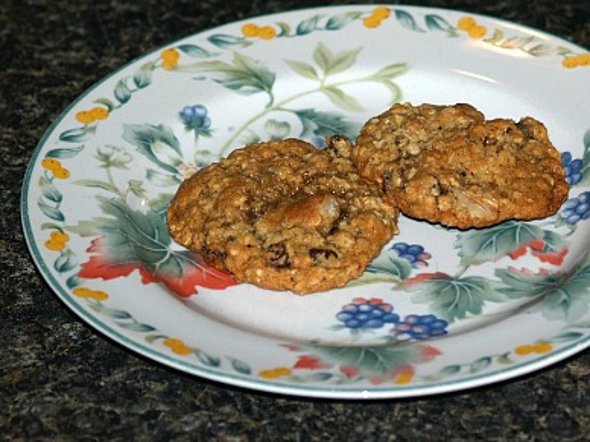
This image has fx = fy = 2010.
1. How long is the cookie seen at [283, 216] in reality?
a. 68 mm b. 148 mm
a
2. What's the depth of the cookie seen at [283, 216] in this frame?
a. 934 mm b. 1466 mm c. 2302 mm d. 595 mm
d
